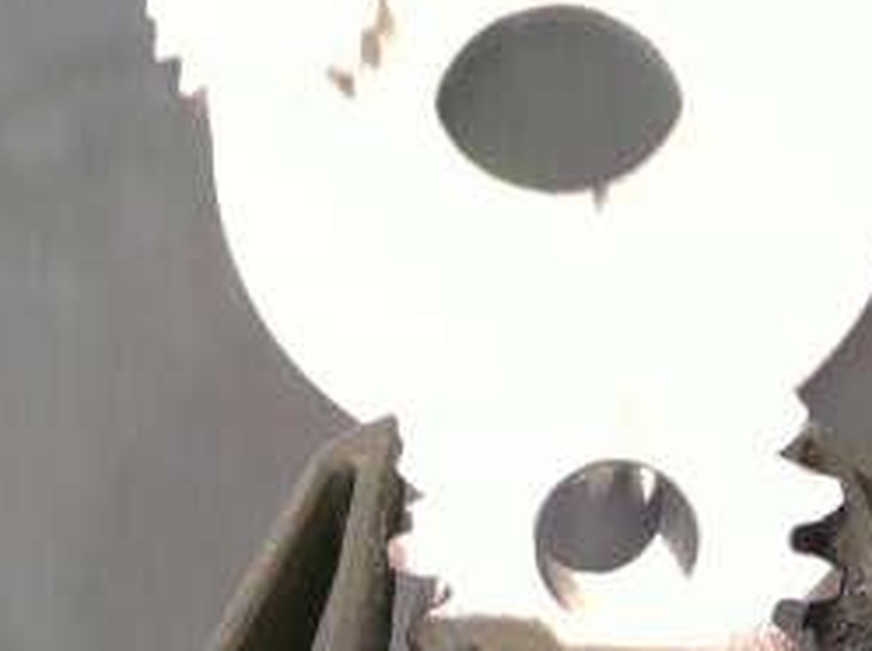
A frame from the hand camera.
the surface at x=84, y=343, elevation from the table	0 centimetres
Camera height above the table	23 centimetres
